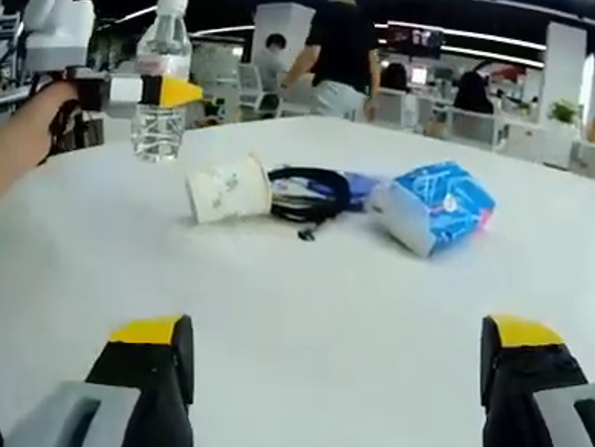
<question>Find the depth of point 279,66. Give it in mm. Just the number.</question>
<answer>3859</answer>
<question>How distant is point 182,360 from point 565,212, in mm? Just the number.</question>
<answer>654</answer>
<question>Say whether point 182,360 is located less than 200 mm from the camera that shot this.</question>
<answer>Yep.</answer>
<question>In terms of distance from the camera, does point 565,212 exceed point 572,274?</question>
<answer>Yep.</answer>
